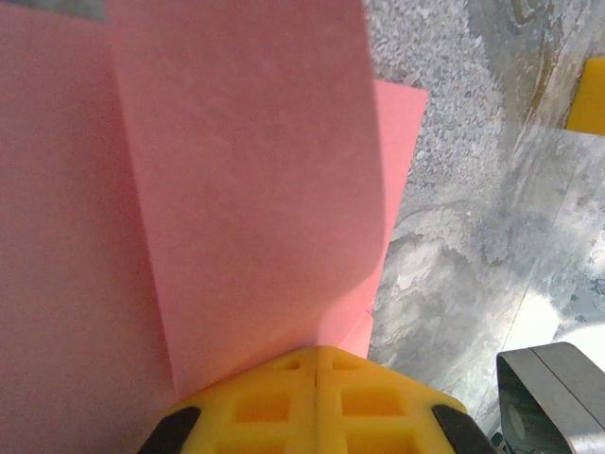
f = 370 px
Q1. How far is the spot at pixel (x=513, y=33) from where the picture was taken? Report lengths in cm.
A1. 10.7cm

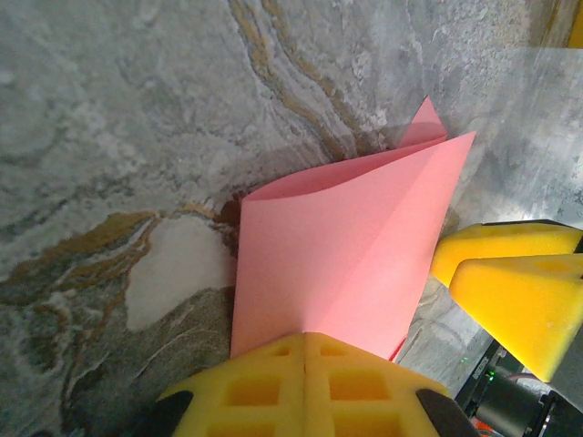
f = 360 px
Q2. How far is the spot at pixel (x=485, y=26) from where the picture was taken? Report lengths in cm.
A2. 11.3cm

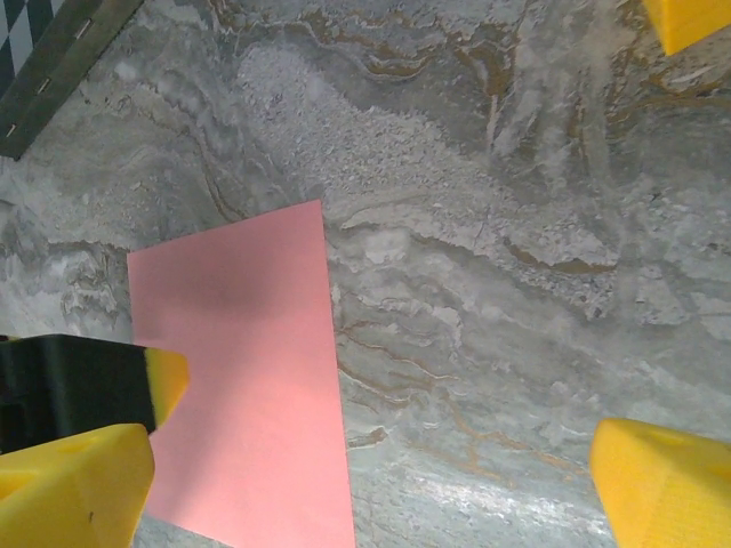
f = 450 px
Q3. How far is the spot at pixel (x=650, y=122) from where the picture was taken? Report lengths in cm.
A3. 14.6cm

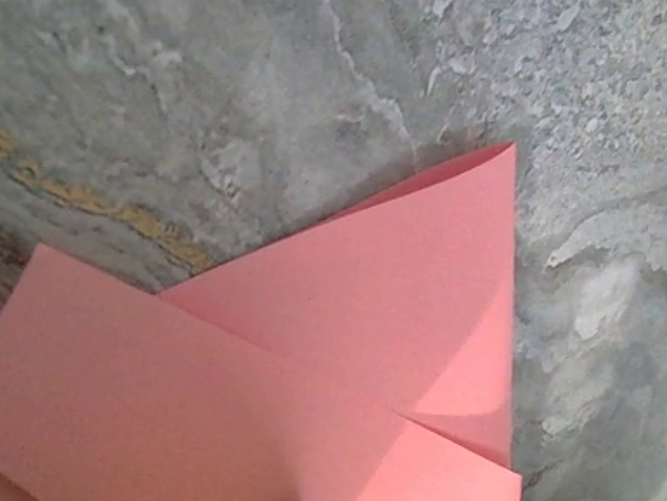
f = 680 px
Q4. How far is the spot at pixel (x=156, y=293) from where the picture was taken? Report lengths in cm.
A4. 6.8cm

